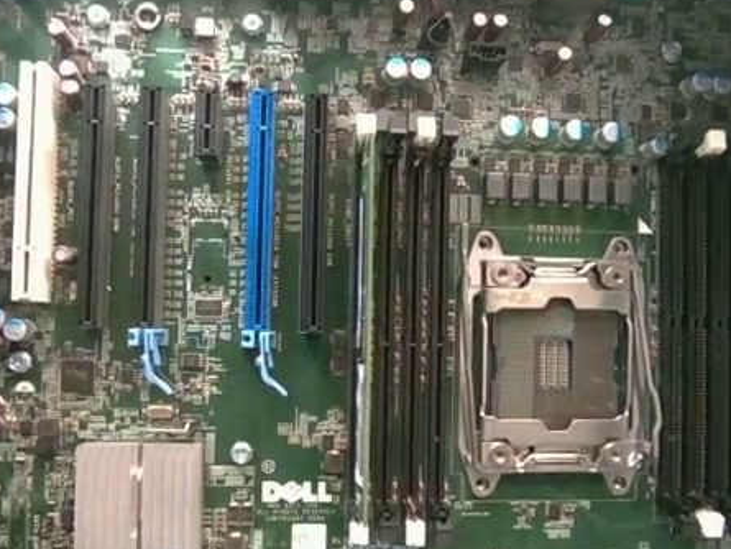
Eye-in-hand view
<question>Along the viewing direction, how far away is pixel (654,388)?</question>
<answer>roughly 25.3 cm</answer>
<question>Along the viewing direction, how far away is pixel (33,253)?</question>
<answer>roughly 22.6 cm</answer>
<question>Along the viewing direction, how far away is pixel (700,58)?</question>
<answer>roughly 27.7 cm</answer>
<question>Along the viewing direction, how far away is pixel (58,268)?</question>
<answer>roughly 24.0 cm</answer>
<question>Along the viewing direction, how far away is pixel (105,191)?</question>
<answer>roughly 23.9 cm</answer>
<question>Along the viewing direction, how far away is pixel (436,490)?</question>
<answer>roughly 24.2 cm</answer>
